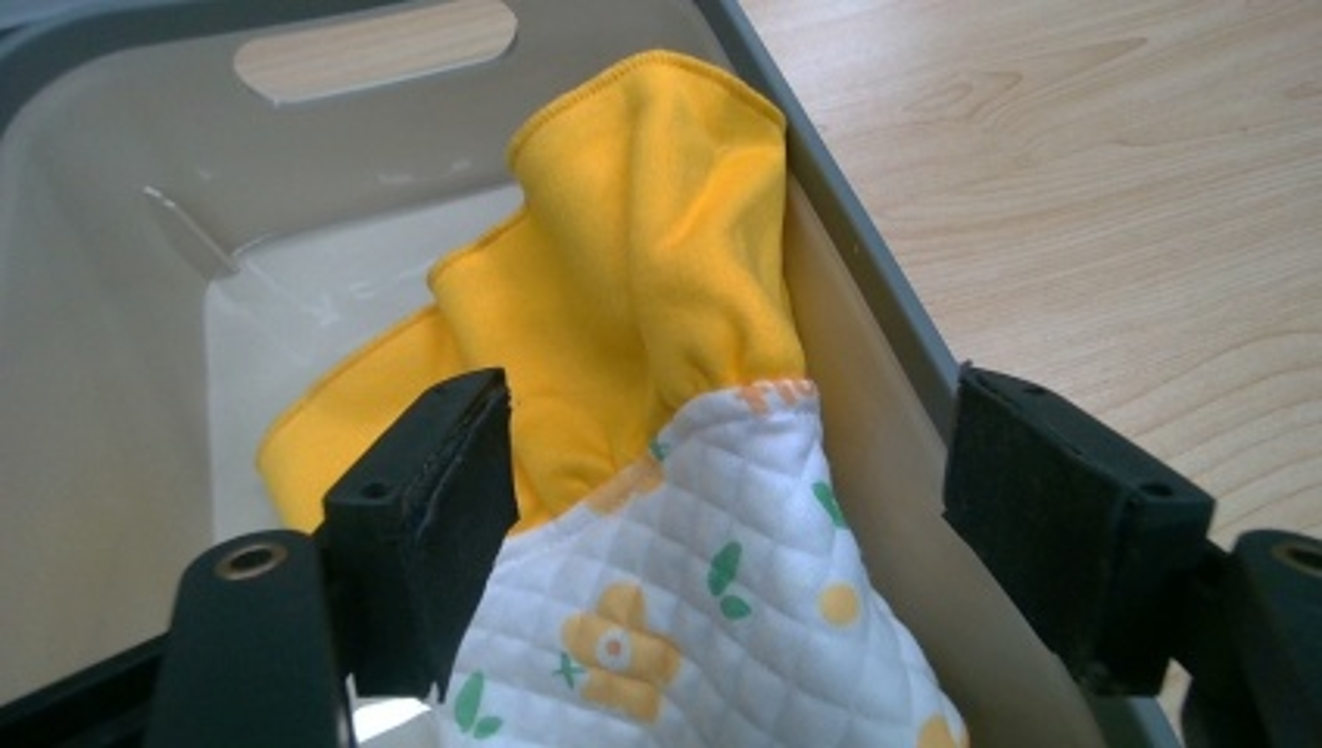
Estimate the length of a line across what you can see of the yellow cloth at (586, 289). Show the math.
True span ≈ 15.6 cm
Opposite edges: (267, 475), (785, 175)
Span in the image = √((785 − 267)² + (475 − 175)²) = 599 px
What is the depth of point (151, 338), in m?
0.201
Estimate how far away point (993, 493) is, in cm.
8.8
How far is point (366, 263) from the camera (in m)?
0.245
